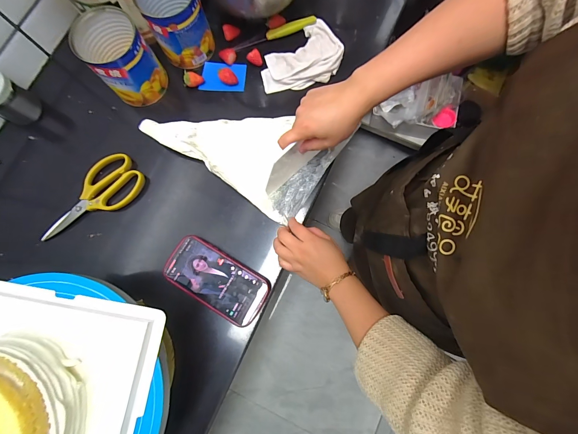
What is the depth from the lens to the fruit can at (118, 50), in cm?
47.7
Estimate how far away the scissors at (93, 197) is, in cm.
48.5
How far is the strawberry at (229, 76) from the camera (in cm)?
52.4
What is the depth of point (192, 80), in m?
0.515
